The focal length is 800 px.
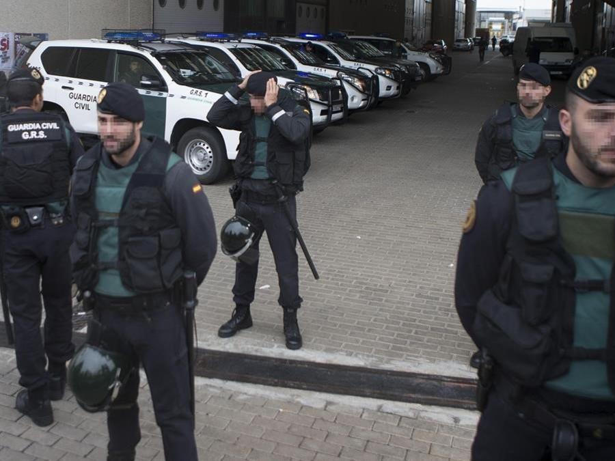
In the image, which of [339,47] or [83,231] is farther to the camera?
[339,47]

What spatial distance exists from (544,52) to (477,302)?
34122 millimetres

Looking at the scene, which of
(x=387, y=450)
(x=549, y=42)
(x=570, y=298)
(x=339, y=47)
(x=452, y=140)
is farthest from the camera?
(x=549, y=42)

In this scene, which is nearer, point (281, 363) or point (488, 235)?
point (488, 235)

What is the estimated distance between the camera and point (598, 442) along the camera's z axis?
2.46 m

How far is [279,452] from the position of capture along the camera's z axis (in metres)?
4.33

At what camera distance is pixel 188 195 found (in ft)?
11.4

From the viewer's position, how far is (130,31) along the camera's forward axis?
13975mm

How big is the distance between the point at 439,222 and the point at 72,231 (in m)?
5.72

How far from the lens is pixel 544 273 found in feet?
7.83

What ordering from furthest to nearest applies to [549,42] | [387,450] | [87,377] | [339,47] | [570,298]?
[549,42], [339,47], [387,450], [87,377], [570,298]

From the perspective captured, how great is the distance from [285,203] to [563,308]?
331 cm

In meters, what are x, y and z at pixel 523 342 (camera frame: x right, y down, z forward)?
(0.65, 0.34, 2.42)

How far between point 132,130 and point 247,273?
2.45 meters

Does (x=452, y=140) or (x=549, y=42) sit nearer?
(x=452, y=140)

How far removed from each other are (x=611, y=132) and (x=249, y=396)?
3.22m

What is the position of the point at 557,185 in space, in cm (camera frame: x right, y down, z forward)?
(77, -14, 246)

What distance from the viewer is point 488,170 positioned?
580cm

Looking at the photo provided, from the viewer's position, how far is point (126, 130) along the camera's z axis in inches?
137

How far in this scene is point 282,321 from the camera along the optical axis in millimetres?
6298

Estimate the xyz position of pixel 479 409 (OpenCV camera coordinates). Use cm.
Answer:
(59, 61, 274)

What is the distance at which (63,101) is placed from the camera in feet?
38.4

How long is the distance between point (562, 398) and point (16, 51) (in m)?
14.7
